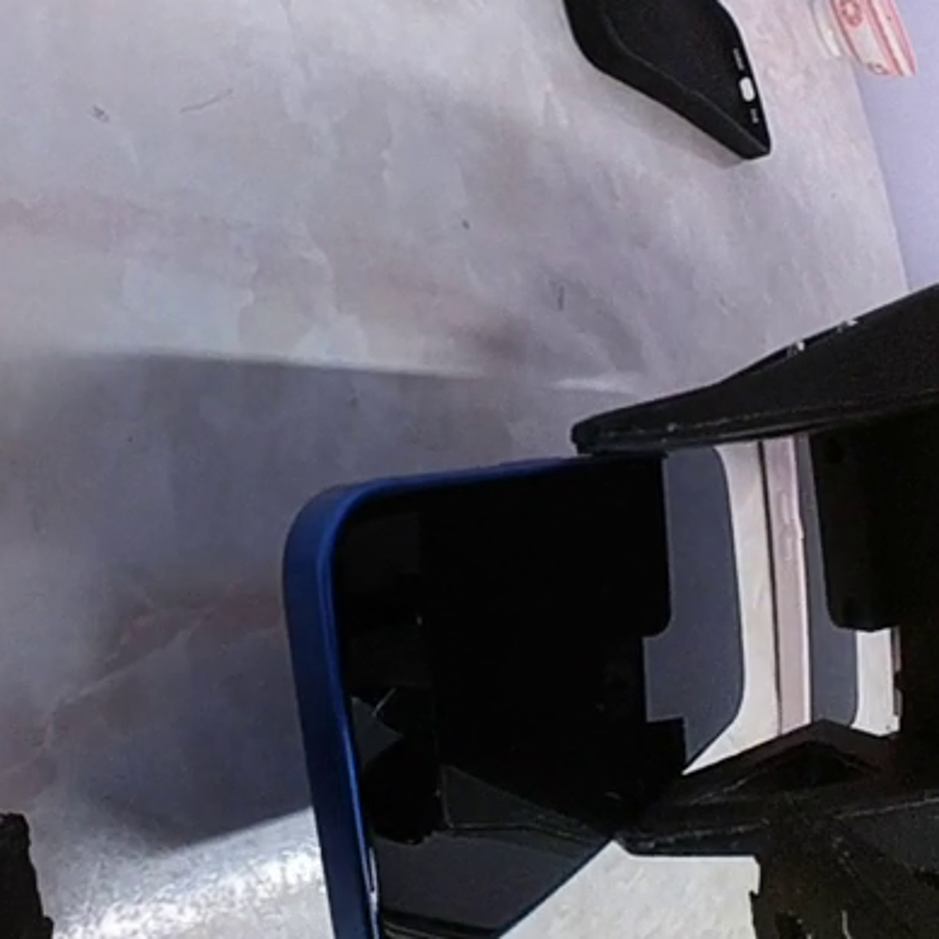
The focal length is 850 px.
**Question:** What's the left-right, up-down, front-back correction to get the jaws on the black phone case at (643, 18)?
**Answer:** 9.3 cm to the right, 10.5 cm up and 25.2 cm forward

